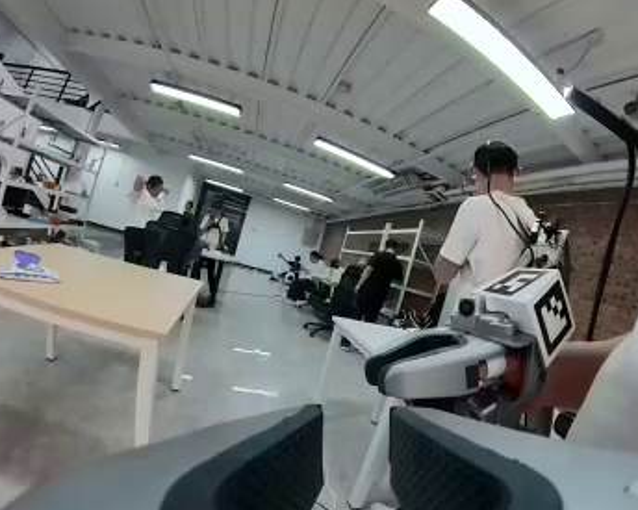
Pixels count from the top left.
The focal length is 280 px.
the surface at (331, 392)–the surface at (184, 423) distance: 4 feet
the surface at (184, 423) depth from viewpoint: 5 feet
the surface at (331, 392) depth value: 8 feet
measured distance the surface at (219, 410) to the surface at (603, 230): 12 feet
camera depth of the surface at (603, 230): 6 feet
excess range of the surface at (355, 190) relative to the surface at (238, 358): 10 feet
